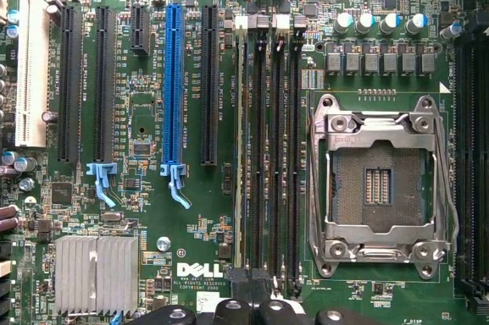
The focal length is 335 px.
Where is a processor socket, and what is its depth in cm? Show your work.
Location: (377, 187)
Opposite edges: (377, 263), (379, 112)
Size in pixels = √((379 − 377)² + (263 − 112)²) = 151 px
Physical size ≈ 8.4 cm
Distance = focal length × physical size / size in pixels = 335 × 8.4 / 151 = 18.6 cm
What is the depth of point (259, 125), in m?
0.192
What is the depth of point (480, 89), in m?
0.185
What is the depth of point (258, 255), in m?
0.188
